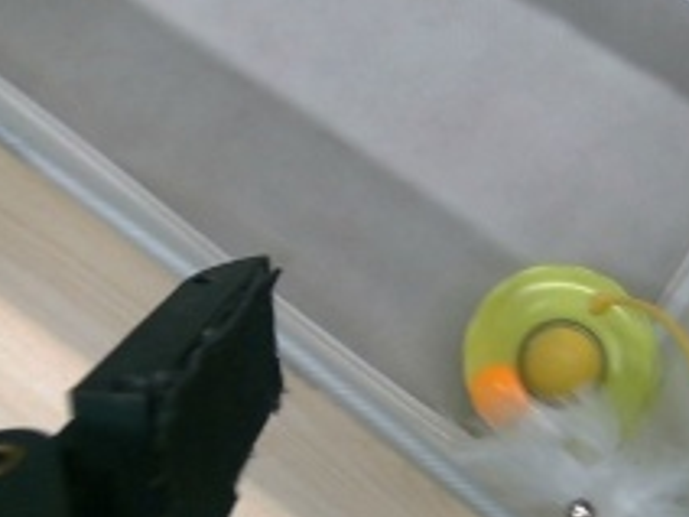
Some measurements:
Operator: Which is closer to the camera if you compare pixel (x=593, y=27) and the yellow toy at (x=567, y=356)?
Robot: The yellow toy at (x=567, y=356)
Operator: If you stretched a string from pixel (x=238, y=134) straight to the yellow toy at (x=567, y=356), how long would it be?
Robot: ~20.7 centimeters
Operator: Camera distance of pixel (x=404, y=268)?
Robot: ~36.7 centimeters
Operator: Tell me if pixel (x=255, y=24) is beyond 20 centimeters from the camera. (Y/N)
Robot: Y
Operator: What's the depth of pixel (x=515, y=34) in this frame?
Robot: ~37.7 centimeters
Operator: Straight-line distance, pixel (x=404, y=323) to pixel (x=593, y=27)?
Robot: ~19.2 centimeters
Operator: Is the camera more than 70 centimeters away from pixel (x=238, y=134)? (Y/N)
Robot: N
